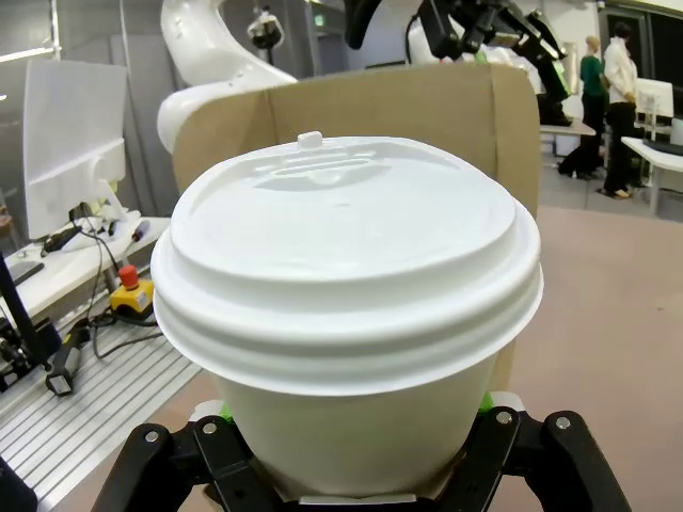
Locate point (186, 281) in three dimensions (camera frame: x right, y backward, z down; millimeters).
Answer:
(-29, -68, 3)

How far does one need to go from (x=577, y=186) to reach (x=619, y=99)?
1030 millimetres

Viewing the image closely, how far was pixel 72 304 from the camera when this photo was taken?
745mm

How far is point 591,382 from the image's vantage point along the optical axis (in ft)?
0.858

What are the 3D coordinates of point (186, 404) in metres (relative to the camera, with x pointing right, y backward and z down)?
(-0.133, -0.301, 0.120)

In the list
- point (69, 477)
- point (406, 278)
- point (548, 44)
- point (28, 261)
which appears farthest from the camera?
point (28, 261)

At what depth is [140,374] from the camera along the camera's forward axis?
0.560 metres

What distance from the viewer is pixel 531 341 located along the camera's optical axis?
0.321 m

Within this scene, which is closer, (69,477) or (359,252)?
(359,252)

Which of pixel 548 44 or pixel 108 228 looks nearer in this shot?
pixel 548 44

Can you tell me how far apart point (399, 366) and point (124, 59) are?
4181 millimetres

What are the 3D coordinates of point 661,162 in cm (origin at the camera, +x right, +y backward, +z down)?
(105.6, -93.9, -33.9)

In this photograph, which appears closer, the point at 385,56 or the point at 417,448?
the point at 417,448

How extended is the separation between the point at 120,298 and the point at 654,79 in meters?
6.722

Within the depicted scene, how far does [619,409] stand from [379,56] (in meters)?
6.444

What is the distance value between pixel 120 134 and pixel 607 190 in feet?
13.730

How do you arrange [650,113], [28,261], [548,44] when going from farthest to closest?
[650,113] → [28,261] → [548,44]

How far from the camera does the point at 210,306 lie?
63 millimetres

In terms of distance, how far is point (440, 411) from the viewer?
7.4 cm

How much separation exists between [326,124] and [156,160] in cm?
408.9

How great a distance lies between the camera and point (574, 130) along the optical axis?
1.488 m

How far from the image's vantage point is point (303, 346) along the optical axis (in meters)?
0.058

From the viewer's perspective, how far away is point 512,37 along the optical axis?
285 millimetres
